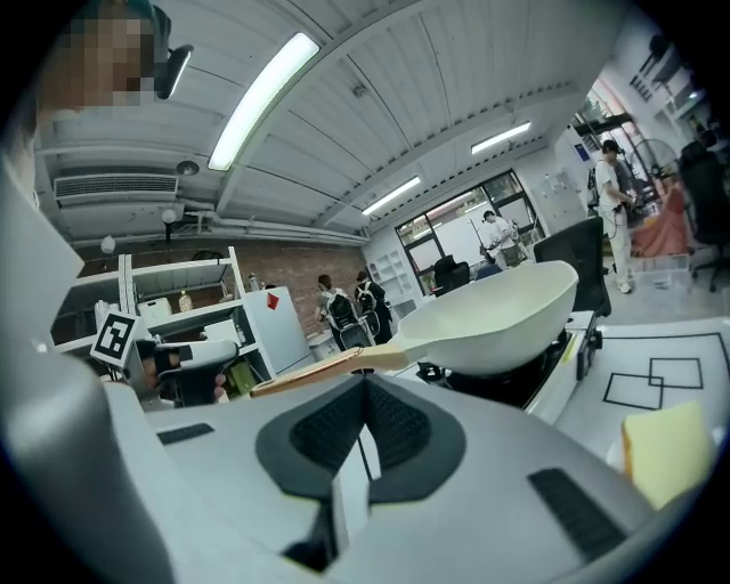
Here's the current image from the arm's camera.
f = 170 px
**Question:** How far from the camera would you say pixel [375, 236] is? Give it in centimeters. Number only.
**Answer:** 440.7

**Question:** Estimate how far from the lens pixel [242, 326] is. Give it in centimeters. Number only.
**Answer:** 146.9

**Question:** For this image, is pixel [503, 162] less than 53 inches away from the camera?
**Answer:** nope

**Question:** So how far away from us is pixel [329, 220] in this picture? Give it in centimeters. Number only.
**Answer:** 318.2

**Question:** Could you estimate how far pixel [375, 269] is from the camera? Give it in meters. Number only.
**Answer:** 4.439

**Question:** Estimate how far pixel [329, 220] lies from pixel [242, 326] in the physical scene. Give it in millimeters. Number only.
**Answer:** 2474

